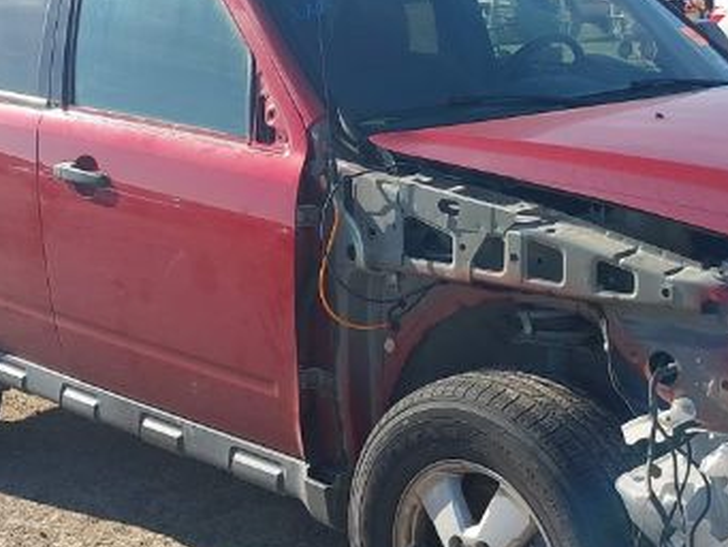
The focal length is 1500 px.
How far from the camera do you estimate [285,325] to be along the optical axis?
155 inches

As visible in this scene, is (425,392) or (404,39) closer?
(425,392)

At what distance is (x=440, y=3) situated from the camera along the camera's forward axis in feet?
14.6

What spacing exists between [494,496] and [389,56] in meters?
1.35

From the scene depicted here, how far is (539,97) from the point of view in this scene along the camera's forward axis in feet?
14.1

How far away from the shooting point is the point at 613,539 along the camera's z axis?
3.20 m

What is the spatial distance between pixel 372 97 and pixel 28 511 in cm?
219

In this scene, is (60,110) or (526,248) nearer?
(526,248)

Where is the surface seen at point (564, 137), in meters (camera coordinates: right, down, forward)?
(0.50, -0.34, 3.73)

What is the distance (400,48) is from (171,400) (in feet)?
4.05

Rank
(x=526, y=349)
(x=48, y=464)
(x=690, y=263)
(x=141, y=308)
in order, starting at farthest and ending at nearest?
(x=48, y=464) → (x=141, y=308) → (x=526, y=349) → (x=690, y=263)

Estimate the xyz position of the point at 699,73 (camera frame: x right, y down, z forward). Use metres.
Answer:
(1.07, -0.64, 4.74)

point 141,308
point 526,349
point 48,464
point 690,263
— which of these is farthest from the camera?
point 48,464

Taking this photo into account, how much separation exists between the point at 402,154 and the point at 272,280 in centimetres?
51

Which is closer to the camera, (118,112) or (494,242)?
(494,242)

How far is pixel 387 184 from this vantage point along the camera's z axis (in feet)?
11.8

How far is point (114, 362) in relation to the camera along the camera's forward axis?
4.65 metres

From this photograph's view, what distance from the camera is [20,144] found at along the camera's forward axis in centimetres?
482

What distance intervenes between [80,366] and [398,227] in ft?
5.37

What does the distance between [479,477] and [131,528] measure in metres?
1.95

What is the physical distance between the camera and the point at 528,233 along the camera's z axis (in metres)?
3.27

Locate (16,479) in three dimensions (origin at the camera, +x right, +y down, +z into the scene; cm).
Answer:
(-129, 77, 568)

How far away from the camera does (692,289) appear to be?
301 cm
